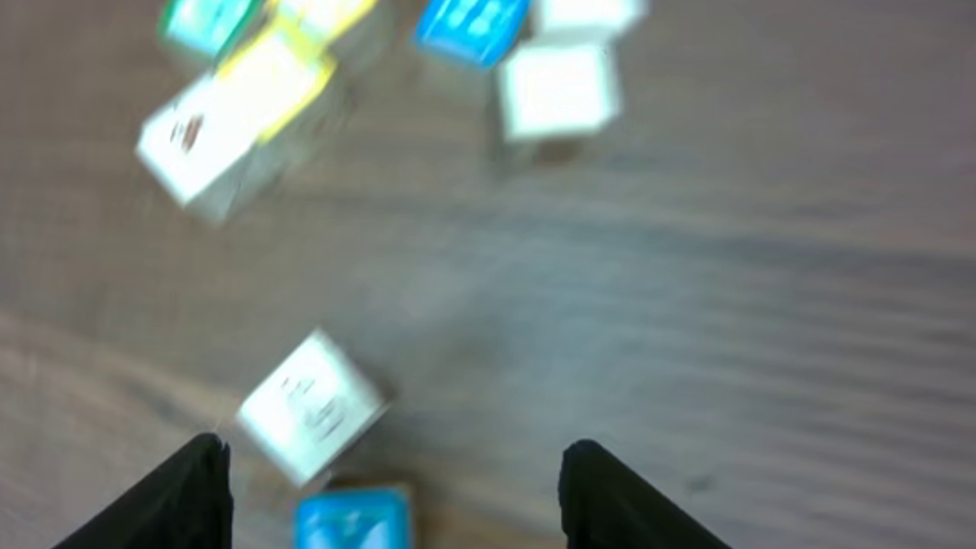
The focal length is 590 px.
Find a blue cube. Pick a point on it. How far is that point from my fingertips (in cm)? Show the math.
Where the fingertips would meet: at (410, 468), depth ≈ 9.5 cm
Blue cube: at (354, 537), depth ≈ 15.8 cm
Forward = object depth - fingertip depth = 15.8 - 9.5 = 6.3 cm
Right of the fingertips ≈ -1.5 cm
Down from the fingertips ≈ 4.2 cm
Total distance = √(forward² + right² + down²) = √(6.3² + (-1.5)² + 4.2²) = 7.7 cm
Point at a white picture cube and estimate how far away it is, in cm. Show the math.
Pixel: (310, 410)
Edges: (265, 450), (354, 367)
Size in pixels = √((354 - 265)² + (450 - 367)²) = 122 px
Real size ≈ 3.4 cm
Distance from the camera = focal length × real size / size in pixels = 590 × 3.4 / 122 = 16.4 cm
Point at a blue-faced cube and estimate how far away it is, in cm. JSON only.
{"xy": [478, 8], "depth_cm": 19.5}
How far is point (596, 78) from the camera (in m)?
0.19
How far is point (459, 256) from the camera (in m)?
0.21
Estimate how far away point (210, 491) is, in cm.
8.3
